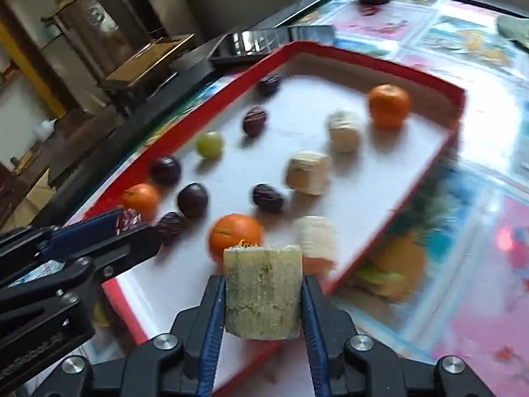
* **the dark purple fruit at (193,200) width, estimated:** 2.5 centimeters
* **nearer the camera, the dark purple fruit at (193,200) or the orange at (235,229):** the orange
